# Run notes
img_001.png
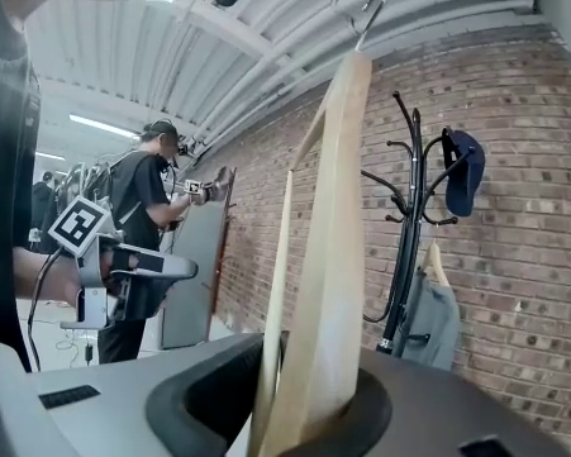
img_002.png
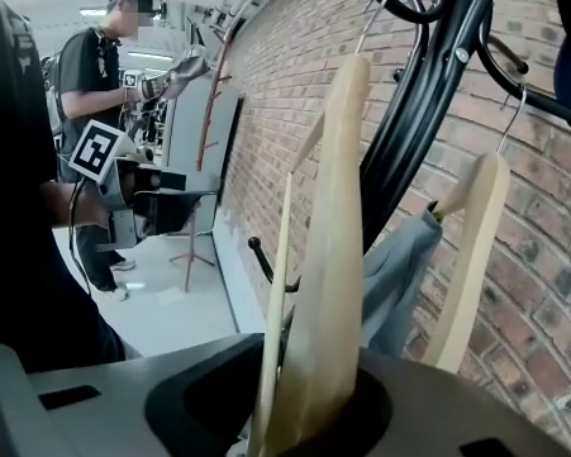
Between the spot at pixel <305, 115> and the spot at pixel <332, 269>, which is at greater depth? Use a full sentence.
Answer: Of the spot at pixel <305, 115> and the spot at pixel <332, 269>, the camera is farther from the spot at pixel <305, 115>.
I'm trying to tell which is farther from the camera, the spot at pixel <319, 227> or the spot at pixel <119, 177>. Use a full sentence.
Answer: In terms of distance to the camera, between the spot at pixel <319, 227> and the spot at pixel <119, 177> the larger belongs to the spot at pixel <119, 177>.
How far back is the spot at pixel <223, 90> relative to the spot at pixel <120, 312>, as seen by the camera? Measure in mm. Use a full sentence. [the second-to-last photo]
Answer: With the spot at pixel <120, 312> set to zero depth, the spot at pixel <223, 90> sits at 1766 millimetres.
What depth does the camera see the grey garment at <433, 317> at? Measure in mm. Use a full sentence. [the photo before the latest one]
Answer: Measured from the camera, the grey garment at <433, 317> is 365 millimetres away.
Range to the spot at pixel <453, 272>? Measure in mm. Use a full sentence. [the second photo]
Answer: From the look of it, the spot at pixel <453, 272> is 305 millimetres from the camera.
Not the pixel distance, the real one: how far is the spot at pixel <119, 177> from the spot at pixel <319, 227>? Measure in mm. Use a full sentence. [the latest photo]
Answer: The distance from the spot at pixel <119, 177> to the spot at pixel <319, 227> is 223 millimetres.
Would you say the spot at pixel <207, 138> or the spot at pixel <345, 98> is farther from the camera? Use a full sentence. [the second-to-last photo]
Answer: Out of the spot at pixel <207, 138> and the spot at pixel <345, 98>, the one further from the camera is the spot at pixel <207, 138>.
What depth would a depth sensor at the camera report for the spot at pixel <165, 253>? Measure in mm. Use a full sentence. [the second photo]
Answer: Measured from the camera, the spot at pixel <165, 253> is 1539 millimetres away.
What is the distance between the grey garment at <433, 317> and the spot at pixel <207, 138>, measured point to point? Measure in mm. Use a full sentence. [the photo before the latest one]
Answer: The distance from the grey garment at <433, 317> to the spot at pixel <207, 138> is 2896 millimetres.
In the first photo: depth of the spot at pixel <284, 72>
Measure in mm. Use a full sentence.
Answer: The z-distance from the camera to the spot at pixel <284, 72> is 1268 millimetres.
